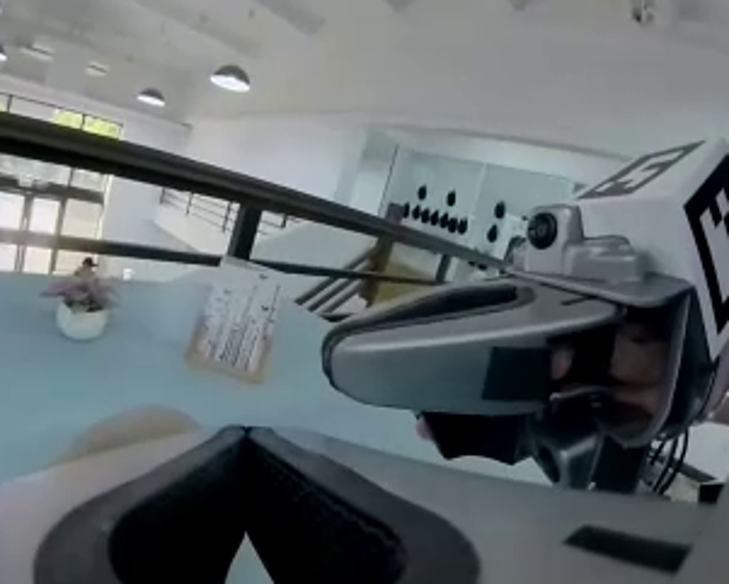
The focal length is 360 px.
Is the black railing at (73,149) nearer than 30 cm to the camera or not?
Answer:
no
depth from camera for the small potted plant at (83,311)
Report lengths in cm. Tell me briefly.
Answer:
Close to 32.6 cm.
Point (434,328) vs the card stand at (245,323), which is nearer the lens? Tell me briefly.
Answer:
Going with point (434,328).
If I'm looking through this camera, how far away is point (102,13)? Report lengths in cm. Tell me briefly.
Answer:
The camera is 335.8 cm from point (102,13).
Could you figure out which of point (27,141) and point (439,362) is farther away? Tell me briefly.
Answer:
Point (27,141), by depth.
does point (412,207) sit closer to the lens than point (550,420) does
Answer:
no
